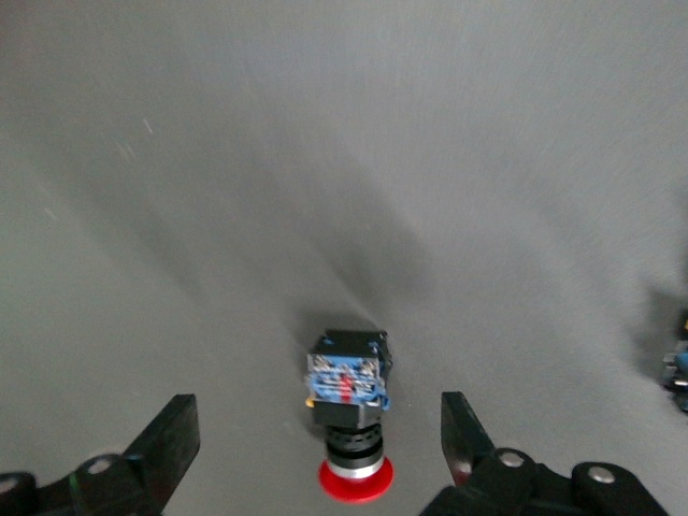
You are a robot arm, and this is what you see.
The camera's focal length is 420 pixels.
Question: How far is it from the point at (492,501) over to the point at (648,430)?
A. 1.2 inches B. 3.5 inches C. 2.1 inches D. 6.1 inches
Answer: D.

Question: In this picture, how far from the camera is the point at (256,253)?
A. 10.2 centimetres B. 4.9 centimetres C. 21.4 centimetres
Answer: C.

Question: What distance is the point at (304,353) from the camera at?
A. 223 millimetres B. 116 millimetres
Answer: A.

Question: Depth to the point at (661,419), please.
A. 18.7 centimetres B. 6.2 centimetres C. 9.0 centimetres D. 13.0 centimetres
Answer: A.

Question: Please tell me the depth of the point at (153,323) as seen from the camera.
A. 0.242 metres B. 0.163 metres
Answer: A.

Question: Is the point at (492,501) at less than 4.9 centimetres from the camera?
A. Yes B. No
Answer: B.

